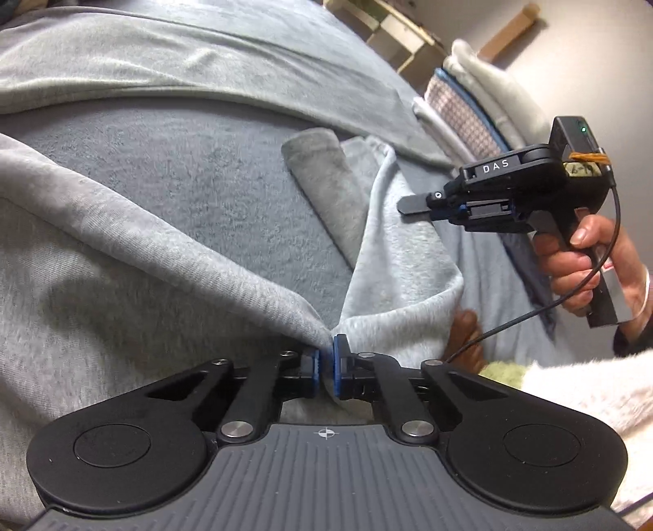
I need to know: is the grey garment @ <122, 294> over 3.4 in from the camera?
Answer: Yes
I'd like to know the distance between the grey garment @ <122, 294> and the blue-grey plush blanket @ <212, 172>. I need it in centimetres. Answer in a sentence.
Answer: The vector from the grey garment @ <122, 294> to the blue-grey plush blanket @ <212, 172> has a length of 12.8 cm.
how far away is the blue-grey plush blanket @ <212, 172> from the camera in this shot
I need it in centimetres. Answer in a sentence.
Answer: The z-distance from the camera to the blue-grey plush blanket @ <212, 172> is 21.7 cm.
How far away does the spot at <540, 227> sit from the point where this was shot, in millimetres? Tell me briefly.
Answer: The spot at <540, 227> sits 202 mm from the camera.
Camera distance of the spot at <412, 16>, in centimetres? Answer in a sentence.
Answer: The z-distance from the camera to the spot at <412, 16> is 139.5 cm.
